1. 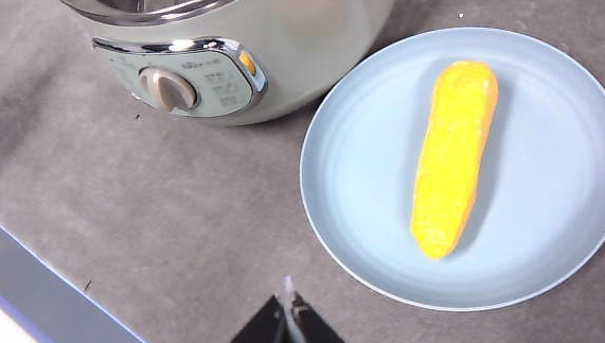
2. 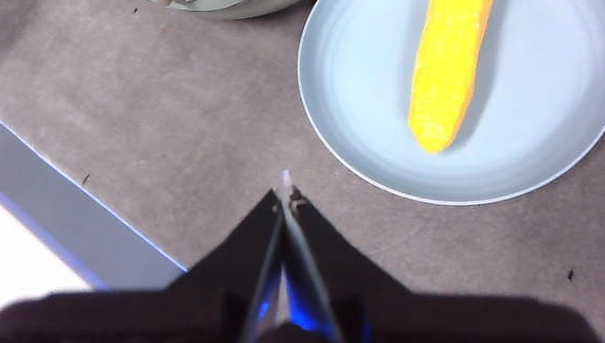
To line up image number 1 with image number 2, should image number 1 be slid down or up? up
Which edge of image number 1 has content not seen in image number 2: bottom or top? top
